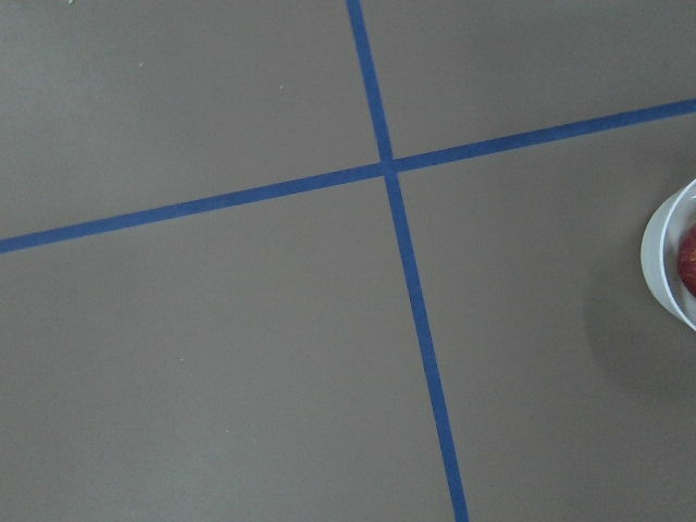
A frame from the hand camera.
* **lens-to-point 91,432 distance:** 372 mm
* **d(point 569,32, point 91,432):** 447 mm
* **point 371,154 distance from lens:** 360 mm
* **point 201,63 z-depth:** 364 mm
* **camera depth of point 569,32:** 351 mm
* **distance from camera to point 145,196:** 368 mm
